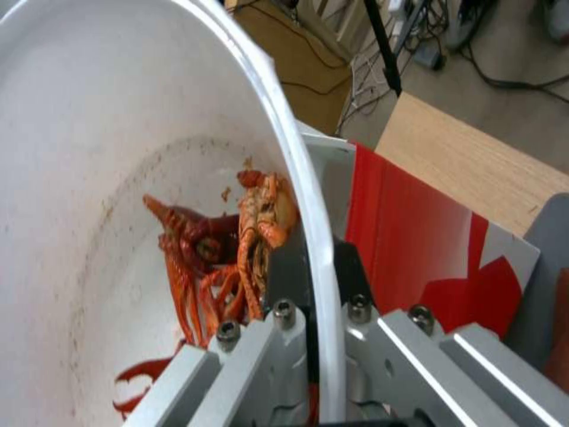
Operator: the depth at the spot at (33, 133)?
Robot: approximately 7.6 in
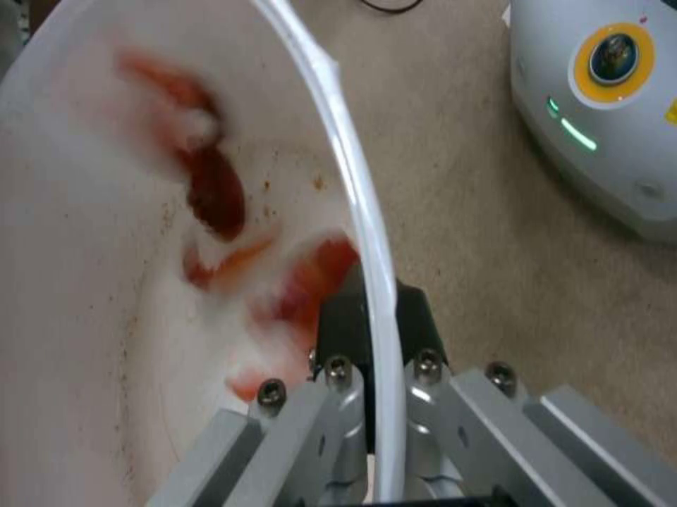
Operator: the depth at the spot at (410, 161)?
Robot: approximately 31.7 in
